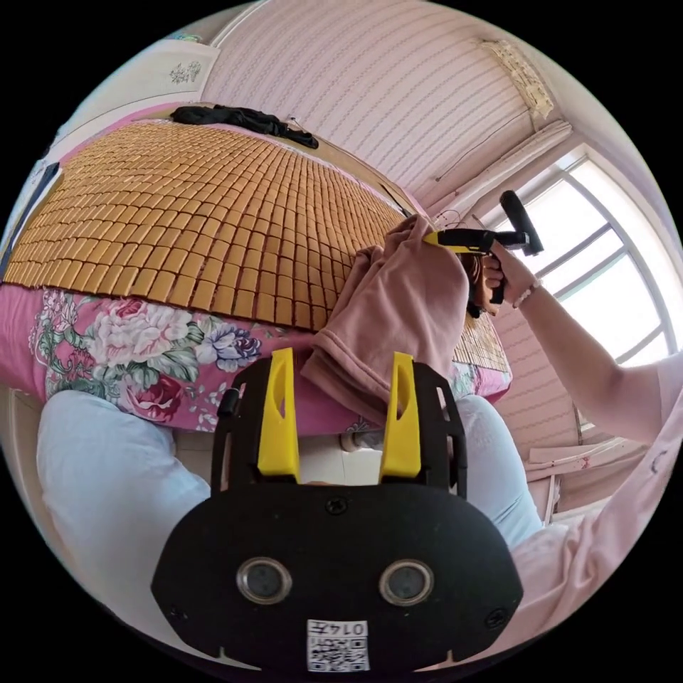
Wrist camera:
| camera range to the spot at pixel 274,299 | 0.240 meters |
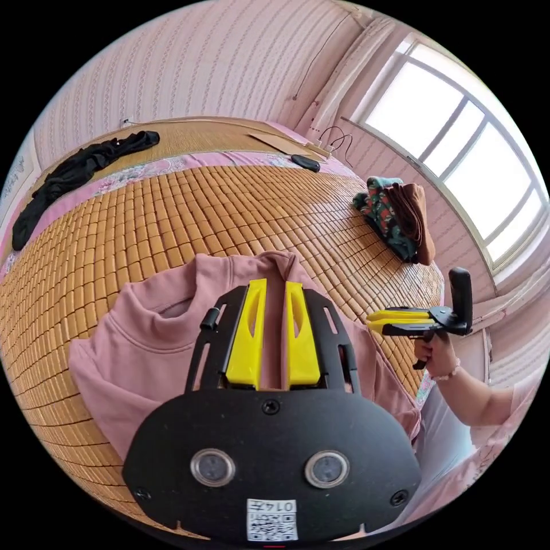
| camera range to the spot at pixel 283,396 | 0.049 meters |
